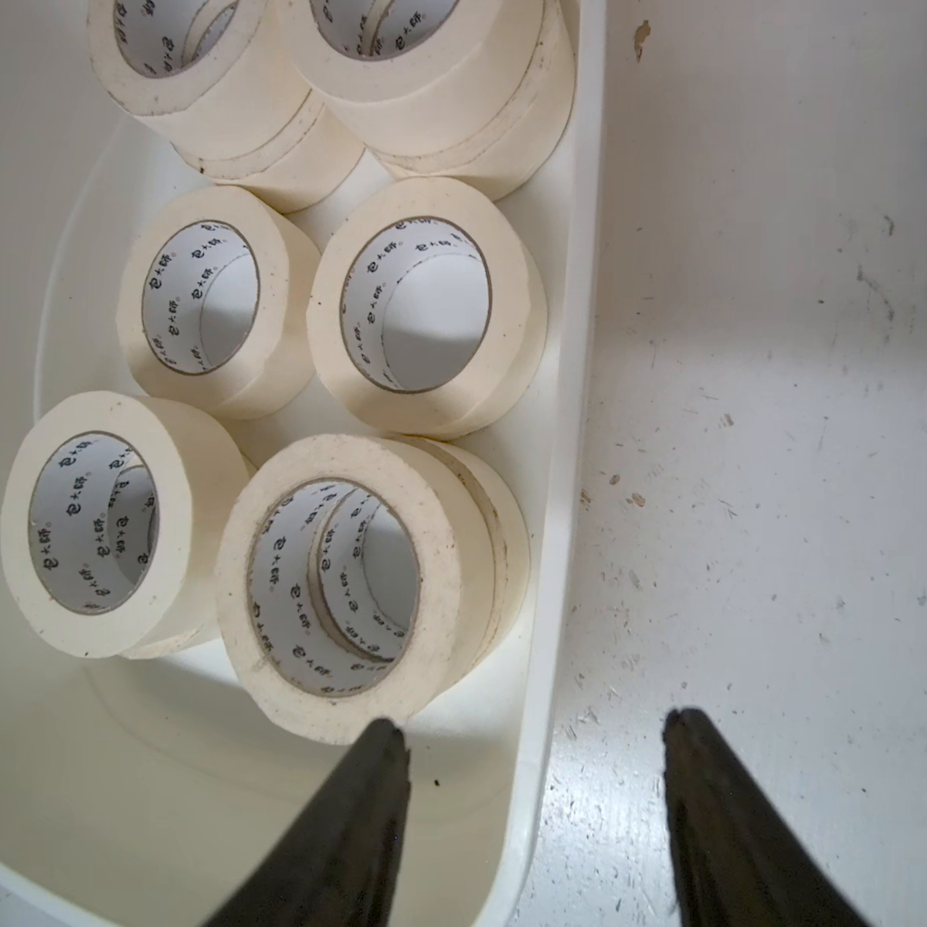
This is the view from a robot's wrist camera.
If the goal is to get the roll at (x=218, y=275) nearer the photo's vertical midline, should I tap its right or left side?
left
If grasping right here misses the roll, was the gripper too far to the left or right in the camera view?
right
